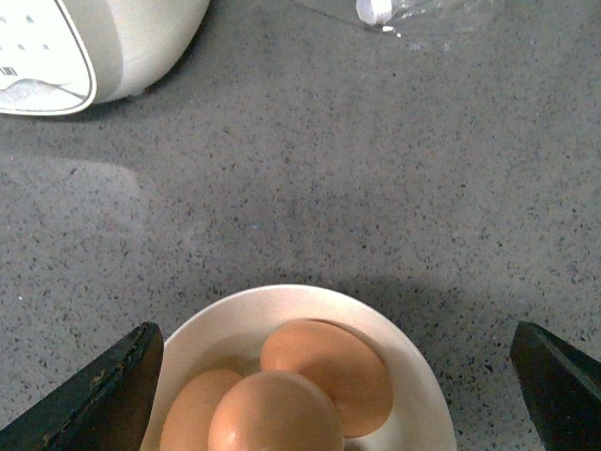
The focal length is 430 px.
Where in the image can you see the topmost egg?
(273, 434)

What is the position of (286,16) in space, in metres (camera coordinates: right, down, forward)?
(-0.012, -0.174, 0.365)

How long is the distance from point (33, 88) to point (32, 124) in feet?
0.190

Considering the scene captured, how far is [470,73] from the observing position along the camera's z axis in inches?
12.28

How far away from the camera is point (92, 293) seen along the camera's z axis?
23.6 centimetres

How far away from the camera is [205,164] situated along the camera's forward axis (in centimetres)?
28.2

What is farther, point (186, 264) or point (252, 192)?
point (252, 192)

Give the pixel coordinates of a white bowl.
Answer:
(423,385)

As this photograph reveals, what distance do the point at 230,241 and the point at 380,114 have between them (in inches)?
5.32

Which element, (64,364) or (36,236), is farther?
(36,236)

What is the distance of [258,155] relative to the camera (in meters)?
0.283

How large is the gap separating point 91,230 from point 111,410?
0.206 metres

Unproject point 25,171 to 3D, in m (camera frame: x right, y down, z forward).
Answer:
(-0.188, -0.037, 0.291)

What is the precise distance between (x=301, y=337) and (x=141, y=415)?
0.090 metres

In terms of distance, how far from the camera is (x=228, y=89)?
0.320 m

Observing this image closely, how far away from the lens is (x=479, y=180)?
0.260 m

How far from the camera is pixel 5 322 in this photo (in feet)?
0.758

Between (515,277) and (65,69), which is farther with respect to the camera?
(65,69)

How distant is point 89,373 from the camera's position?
0.079 m
